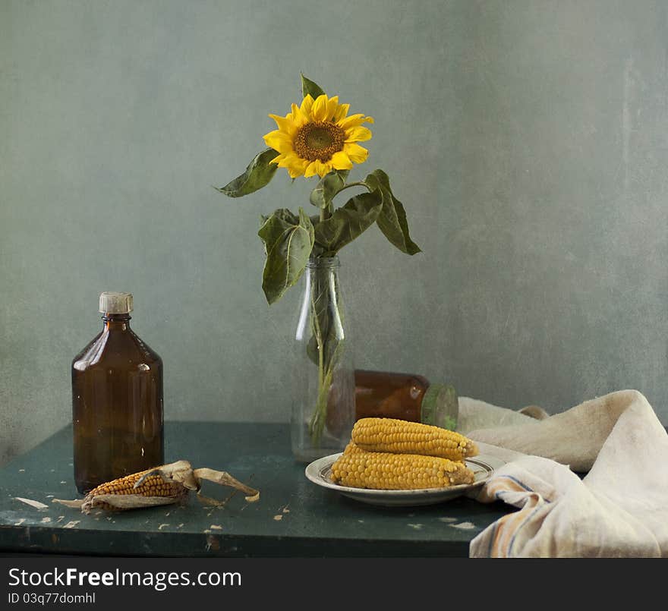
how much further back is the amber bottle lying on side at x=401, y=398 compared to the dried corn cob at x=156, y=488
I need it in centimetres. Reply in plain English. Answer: The front-to-back separation from the dried corn cob at x=156, y=488 back to the amber bottle lying on side at x=401, y=398 is 28 centimeters.
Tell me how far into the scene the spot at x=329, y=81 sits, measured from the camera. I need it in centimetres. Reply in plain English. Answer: In this image, the depth of the spot at x=329, y=81 is roughly 192 centimeters.
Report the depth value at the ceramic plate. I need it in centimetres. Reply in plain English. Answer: The depth of the ceramic plate is 137 centimeters.
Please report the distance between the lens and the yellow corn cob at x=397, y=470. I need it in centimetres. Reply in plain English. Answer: The yellow corn cob at x=397, y=470 is at a depth of 138 centimeters.
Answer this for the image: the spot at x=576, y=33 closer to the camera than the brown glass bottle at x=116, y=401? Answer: no
